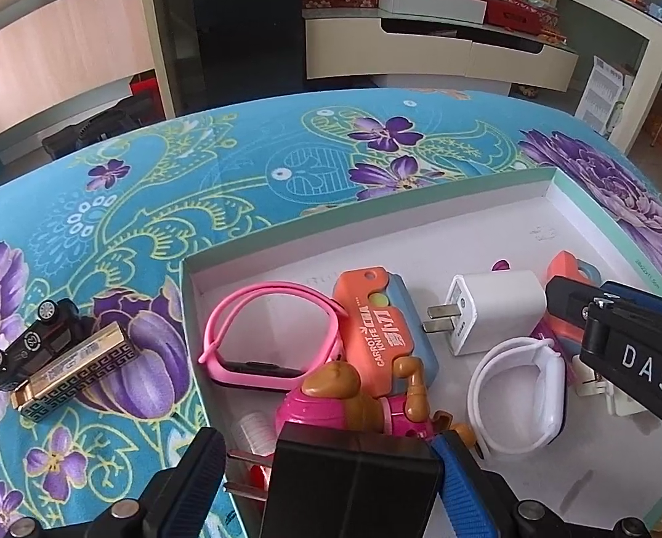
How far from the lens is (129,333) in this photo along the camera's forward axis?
0.646 ft

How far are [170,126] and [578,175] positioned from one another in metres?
0.40

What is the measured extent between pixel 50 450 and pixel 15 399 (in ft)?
0.12

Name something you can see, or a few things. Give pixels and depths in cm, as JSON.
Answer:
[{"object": "flowery worktop", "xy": [10, 207], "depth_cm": 27.6}, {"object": "box", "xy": [441, 225], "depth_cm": 25.2}, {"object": "black charger block", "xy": [349, 494], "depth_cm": 9.3}, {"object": "black toy car", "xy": [35, 340], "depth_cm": 16.0}]

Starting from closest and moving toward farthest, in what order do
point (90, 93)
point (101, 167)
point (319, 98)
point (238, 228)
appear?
point (238, 228)
point (101, 167)
point (319, 98)
point (90, 93)

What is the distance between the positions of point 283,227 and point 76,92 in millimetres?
1370

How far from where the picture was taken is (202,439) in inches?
3.78

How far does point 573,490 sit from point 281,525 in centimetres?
14.8

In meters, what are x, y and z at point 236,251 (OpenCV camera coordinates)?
(-0.052, -0.010, 0.206)

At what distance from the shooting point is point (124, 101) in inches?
43.15

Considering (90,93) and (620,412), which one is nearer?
(620,412)

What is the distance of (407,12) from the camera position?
113.8 cm

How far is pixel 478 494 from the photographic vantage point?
0.244ft

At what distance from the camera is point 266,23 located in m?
0.99

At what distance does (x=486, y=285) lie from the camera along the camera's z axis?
0.16 m

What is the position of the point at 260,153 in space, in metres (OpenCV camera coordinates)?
(-0.056, -0.096, 0.298)

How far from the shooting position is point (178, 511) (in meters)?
0.07

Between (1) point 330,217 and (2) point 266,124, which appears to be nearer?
(1) point 330,217
